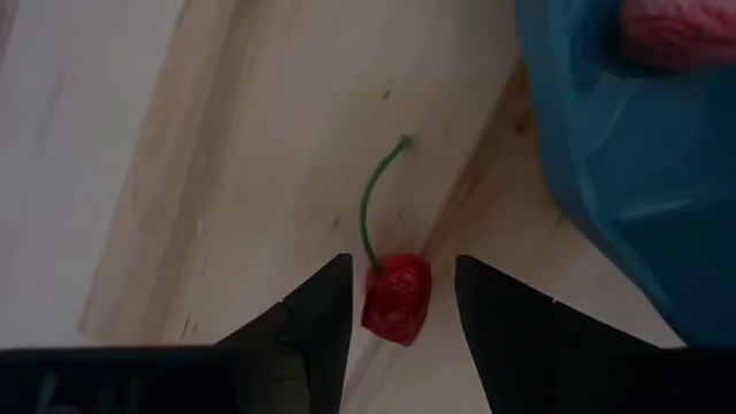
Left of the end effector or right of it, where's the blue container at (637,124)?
Right.

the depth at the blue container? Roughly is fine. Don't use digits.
Ten centimetres.

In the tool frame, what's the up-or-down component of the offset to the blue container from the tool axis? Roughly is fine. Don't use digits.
Four centimetres up.

